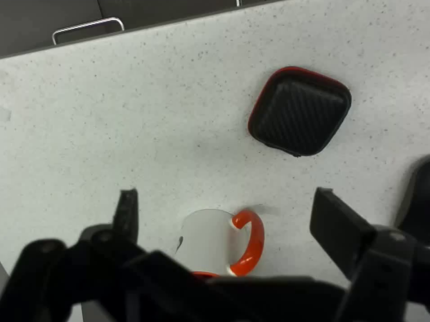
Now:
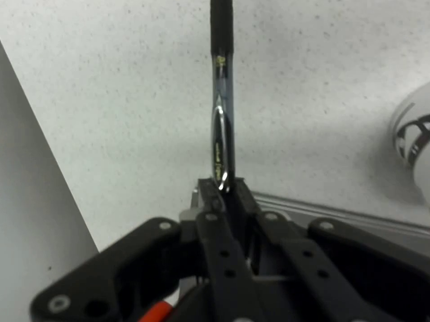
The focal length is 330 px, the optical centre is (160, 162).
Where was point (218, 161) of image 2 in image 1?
moved
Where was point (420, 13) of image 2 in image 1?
[173, 179]
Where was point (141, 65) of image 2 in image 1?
[35, 193]
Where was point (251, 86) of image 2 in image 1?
[100, 207]
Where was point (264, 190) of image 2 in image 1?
hidden
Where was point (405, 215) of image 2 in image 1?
hidden
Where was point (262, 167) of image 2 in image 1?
hidden
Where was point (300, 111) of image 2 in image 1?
hidden
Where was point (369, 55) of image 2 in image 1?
[156, 196]
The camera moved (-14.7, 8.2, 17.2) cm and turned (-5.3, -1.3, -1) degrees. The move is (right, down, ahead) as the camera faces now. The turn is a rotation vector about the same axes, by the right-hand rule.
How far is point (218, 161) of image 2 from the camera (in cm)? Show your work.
In image 1: it moved, so can't triangulate
Depth ≈ 16.0 cm
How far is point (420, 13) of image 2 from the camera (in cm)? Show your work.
In image 1: (173, 179)
Lens distortion: small
Without the rotation = (173, 179) rotated by (5.3, 1.3, 1) degrees = (180, 149)
Shift in x = 180 − 420 = -240 px
Pixels from centre = 180 − 160 = 20 px
Depth = (focal length × move right − pixels from centre × move ahead) / shift = (330 × (-14.7) − 20 × 17.2) / (-240) = (-4851 − 344) / (-240) = -5195 / (-240) = 21.6 cm
